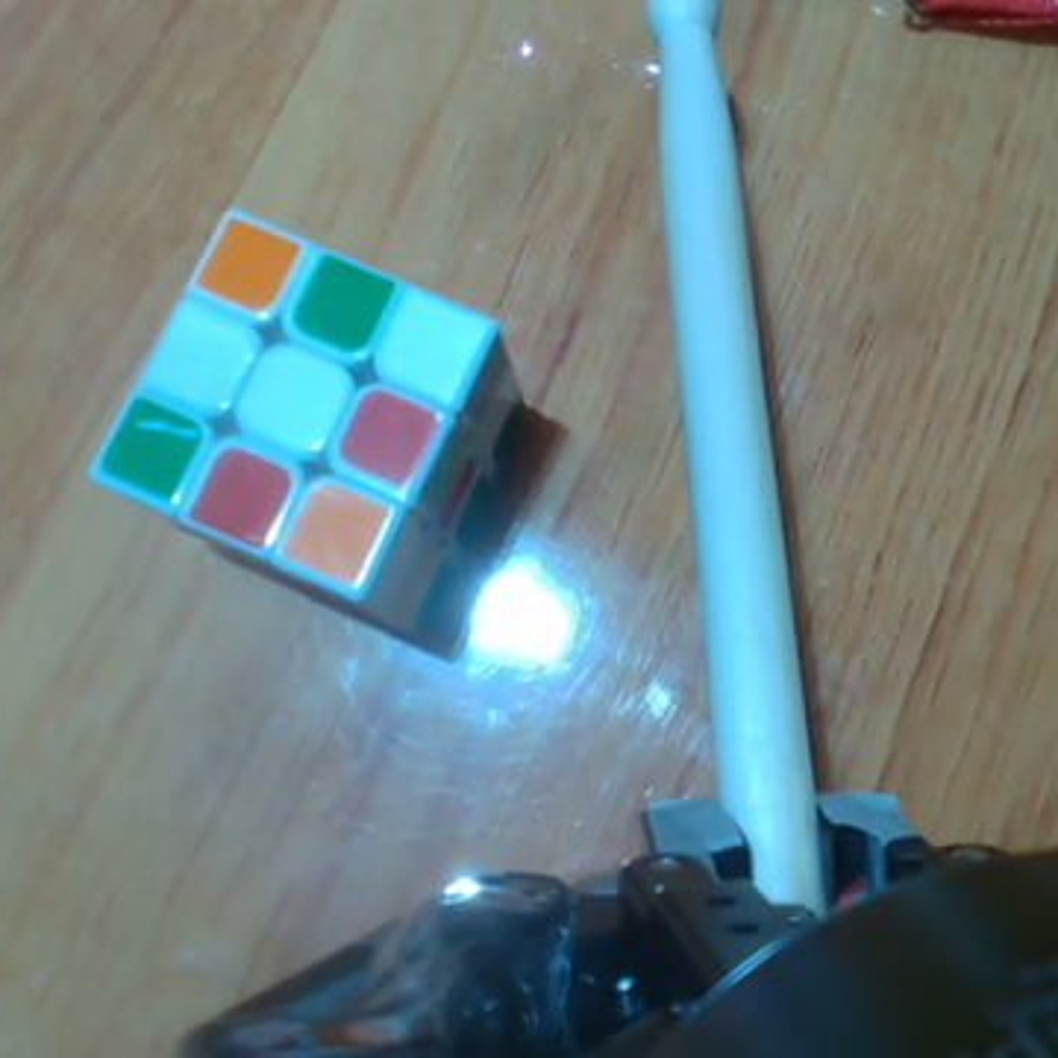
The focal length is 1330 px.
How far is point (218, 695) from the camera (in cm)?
28.1
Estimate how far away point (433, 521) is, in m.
0.244
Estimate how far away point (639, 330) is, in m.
0.287
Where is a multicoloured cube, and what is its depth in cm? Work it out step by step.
Position in the image: (324, 409)
Endpoints: (265, 568), (404, 282)
Size in the image = √((404 - 265)² + (568 - 282)²) = 318 px
True size ≈ 5.5 cm
Distance from the camera = focal length × true size / size in the image = 1330 × 5.5 / 318 = 23.0 cm
